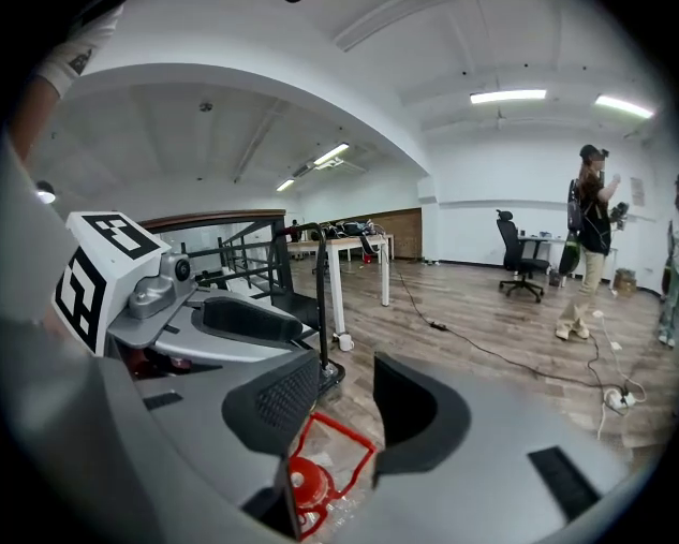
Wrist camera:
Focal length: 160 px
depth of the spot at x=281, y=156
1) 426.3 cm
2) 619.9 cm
1)

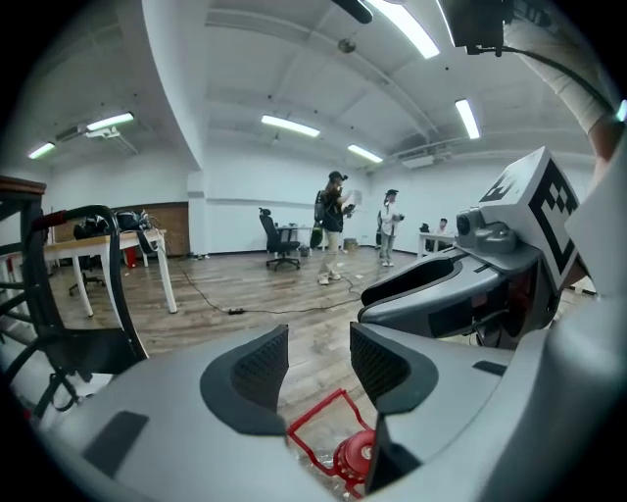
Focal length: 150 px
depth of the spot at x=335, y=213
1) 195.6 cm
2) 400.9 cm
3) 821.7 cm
1)

